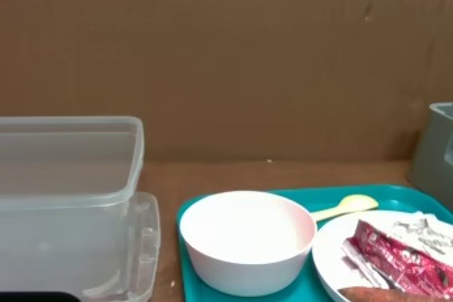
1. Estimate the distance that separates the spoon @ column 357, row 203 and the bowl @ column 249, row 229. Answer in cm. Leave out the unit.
14.9
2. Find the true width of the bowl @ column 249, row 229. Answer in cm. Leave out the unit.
10.9
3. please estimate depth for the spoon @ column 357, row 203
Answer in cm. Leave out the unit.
48.4
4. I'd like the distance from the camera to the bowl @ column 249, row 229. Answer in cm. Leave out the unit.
40.8
